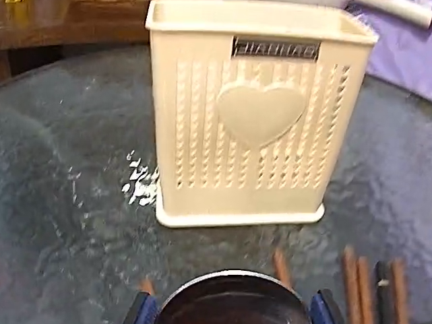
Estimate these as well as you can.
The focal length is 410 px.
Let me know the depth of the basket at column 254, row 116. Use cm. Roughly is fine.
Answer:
About 26 cm from the camera.
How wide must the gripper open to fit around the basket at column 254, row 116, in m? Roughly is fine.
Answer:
About 0.13 m across.
